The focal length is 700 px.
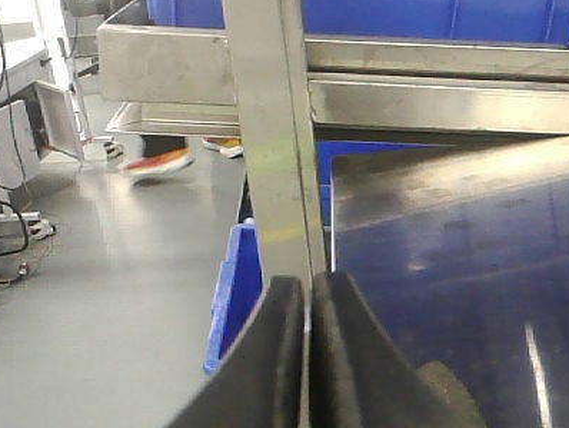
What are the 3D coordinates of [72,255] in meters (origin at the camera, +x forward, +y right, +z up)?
(2.364, -0.694, -0.133)

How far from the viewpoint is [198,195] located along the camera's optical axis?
2.63 m

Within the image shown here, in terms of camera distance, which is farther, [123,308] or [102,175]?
[102,175]

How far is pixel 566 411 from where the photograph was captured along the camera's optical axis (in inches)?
13.14

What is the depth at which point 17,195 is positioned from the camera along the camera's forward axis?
105.55 inches

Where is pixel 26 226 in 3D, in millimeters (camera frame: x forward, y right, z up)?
(2398, -857, -40)

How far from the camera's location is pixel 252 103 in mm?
612

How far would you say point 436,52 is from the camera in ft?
2.10

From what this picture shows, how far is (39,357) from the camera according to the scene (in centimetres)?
189.2

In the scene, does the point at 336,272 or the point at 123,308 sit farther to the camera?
the point at 123,308

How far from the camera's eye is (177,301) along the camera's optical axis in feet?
6.69

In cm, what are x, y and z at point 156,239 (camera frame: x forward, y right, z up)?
(237.9, -42.5, -8.4)

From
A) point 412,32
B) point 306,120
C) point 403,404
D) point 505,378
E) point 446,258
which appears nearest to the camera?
point 403,404

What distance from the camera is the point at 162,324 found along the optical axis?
1.96 m

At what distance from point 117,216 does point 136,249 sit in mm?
286

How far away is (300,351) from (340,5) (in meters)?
0.65

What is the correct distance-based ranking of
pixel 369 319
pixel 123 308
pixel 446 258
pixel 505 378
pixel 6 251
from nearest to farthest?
pixel 369 319 → pixel 505 378 → pixel 446 258 → pixel 123 308 → pixel 6 251

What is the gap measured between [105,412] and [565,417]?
58.14 inches

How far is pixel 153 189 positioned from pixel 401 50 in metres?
2.20

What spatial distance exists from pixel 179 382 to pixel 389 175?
1258 mm

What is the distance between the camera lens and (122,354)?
185.4cm

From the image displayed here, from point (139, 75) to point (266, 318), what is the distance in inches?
22.93

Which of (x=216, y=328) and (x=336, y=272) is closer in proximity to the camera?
(x=336, y=272)
